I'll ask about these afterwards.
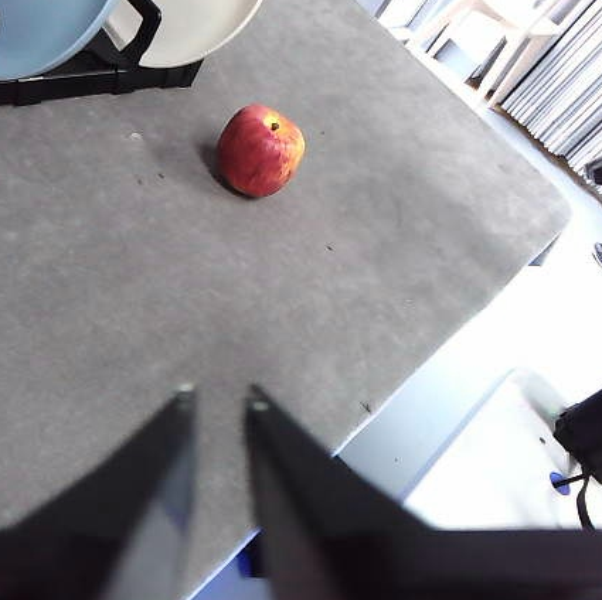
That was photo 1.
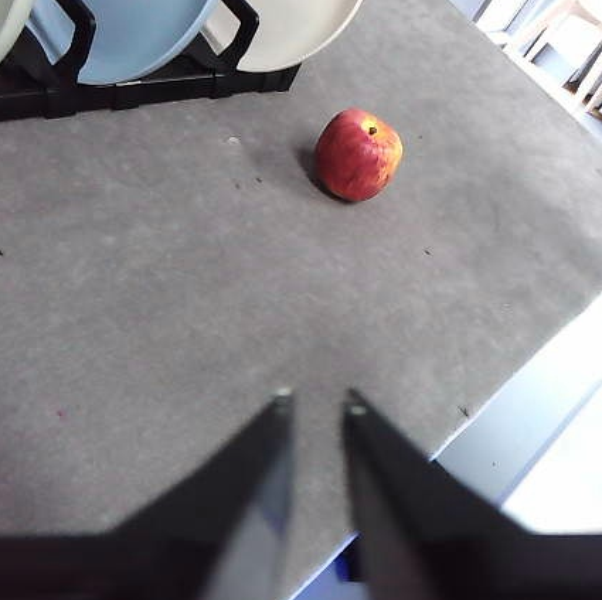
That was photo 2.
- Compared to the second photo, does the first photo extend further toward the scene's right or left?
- right
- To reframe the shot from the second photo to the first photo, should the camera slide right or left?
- right
